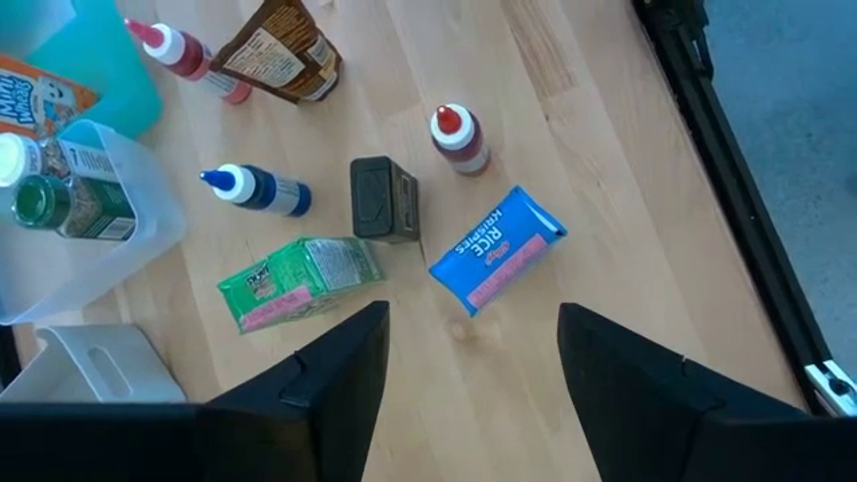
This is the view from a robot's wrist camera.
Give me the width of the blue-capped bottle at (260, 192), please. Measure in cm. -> around 3.3 centimeters
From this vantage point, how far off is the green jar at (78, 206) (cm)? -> around 35.6 centimeters
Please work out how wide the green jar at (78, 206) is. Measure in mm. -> around 53 millimeters
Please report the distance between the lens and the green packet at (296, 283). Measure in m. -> around 0.273 meters
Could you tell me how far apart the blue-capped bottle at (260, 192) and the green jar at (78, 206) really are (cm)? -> around 16.1 centimeters
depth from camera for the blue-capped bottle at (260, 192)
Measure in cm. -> around 33.7 centimeters
